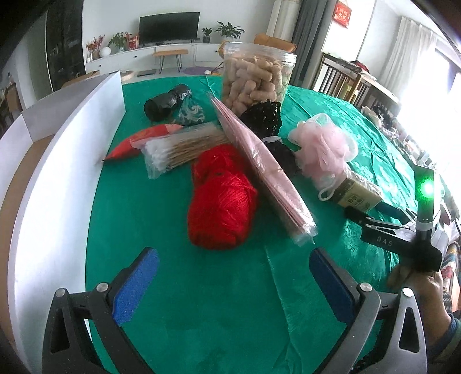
<question>To pick up the red yarn ball located at (224, 199), how wide is it across (inches)? A rough figure will do.</question>
<answer>2</answer>
<question>For the log: distance between the red snack packet located at (124, 151) and the green cloth located at (248, 308) (inches)? A rough figure will do.</question>
<answer>10</answer>
